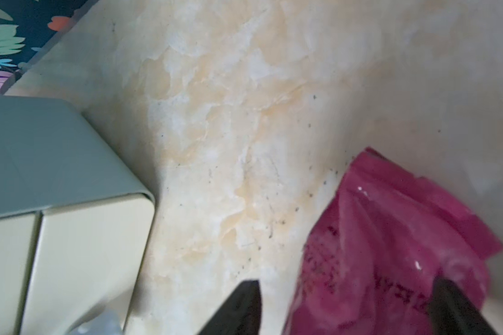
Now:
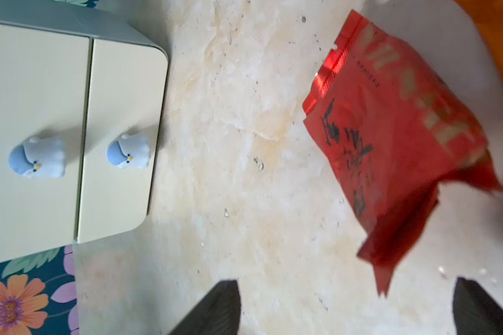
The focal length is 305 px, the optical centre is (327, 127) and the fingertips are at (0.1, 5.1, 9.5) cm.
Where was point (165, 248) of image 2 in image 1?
out of view
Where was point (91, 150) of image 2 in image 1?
out of view
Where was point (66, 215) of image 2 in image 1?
out of view
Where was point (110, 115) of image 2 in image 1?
[60, 307]
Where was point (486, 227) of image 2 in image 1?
out of view
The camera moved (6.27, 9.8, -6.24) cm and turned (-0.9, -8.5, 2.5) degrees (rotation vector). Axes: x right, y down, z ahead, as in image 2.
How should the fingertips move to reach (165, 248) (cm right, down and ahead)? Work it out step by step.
Same point in image 1: out of view, so can't triangulate
Depth by eye ≈ 27.0 cm
Right of the camera ≈ -14.5 cm
Down from the camera ≈ 10.1 cm
Offset = (right, down, depth) - fingertips = (-14.5, 10.1, 27.0) - (0.1, 5.1, 9.5) = (-14.6, 5.0, 17.5) cm
Between the fingers? no
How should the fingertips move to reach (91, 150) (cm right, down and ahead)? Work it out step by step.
Same point in image 1: out of view, so can't triangulate
Depth by eye ≈ 23.8 cm
Right of the camera ≈ -18.6 cm
Down from the camera ≈ 1.7 cm
Offset = (right, down, depth) - fingertips = (-18.6, 1.7, 23.8) - (0.1, 5.1, 9.5) = (-18.7, -3.4, 14.3) cm
Between the fingers? no
